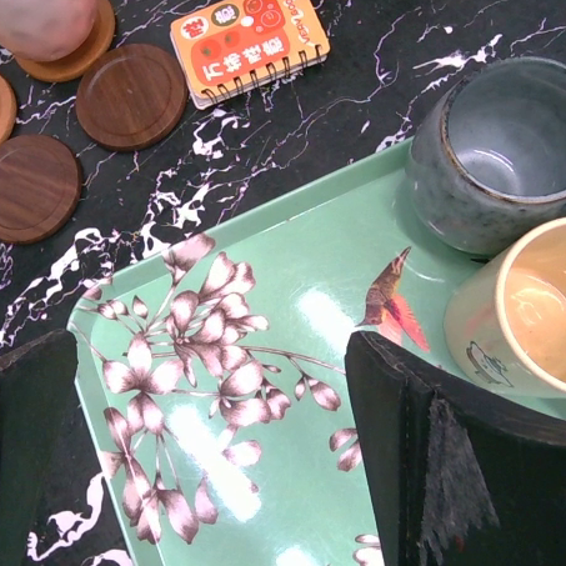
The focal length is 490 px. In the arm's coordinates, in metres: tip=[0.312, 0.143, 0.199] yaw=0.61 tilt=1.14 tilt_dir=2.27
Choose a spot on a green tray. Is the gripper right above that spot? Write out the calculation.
Green tray: pixel (234, 472)
Where the gripper would land: (267, 375)
Error right in the image ≈ -0.022 m
Error up in the image ≈ -0.061 m
Image right, in the arm's axes = (cos(yaw), sin(yaw)) = (cos(0.61), sin(0.61)) = (0.820, 0.573)
Image up, in the arm's axes = (-sin(yaw), cos(yaw)) = (-0.573, 0.820)
Move = error right * image right + error up * image up = -0.022 * (0.820, 0.573) + (-0.061) * (-0.573, 0.820) = (0.017, -0.063) m
Target = tip + move = (0.312, 0.143) + (0.017, -0.063) = (0.329, 0.080) m
Distance to move = sqrt(0.017^2 + (-0.063)^2) = 0.065 m
Lined up (within 0.02 m)? 0.065 >= 0.02, so no
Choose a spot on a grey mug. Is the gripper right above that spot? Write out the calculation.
Grey mug: pixel (512, 150)
Where the gripper would land: (267, 375)
Error right in the image ≈ 0.159 m
Error up in the image ≈ 0.134 m
Image right, in the arm's axes = (cos(yaw), sin(yaw)) = (cos(0.61), sin(0.61)) = (0.820, 0.573)
Image up, in the arm's axes = (-sin(yaw), cos(yaw)) = (-0.573, 0.820)
Move = error right * image right + error up * image up = 0.159 * (0.820, 0.573) + 0.134 * (-0.573, 0.820) = (0.054, 0.201) m
Target = tip + move = (0.312, 0.143) + (0.054, 0.201) = (0.366, 0.344) m
Distance to move = sqrt(0.054^2 + 0.201^2) = 0.208 m
Lined up (within 0.02 m)? 0.208 >= 0.02, so no
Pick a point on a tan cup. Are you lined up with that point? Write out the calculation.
Tan cup: pixel (540, 325)
Where the gripper would land: (267, 375)
Error right in the image ≈ 0.166 m
Error up in the image ≈ 0.026 m
Image right, in the arm's axes = (cos(yaw), sin(yaw)) = (cos(0.61), sin(0.61)) = (0.820, 0.573)
Image up, in the arm's axes = (-sin(yaw), cos(yaw)) = (-0.573, 0.820)
Move = error right * image right + error up * image up = 0.166 * (0.820, 0.573) + 0.026 * (-0.573, 0.820) = (0.121, 0.116) m
Target = tip + move = (0.312, 0.143) + (0.121, 0.116) = (0.433, 0.259) m
Distance to move = sqrt(0.121^2 + 0.116^2) = 0.168 m
Lined up (within 0.02 m)? 0.168 >= 0.02, so no
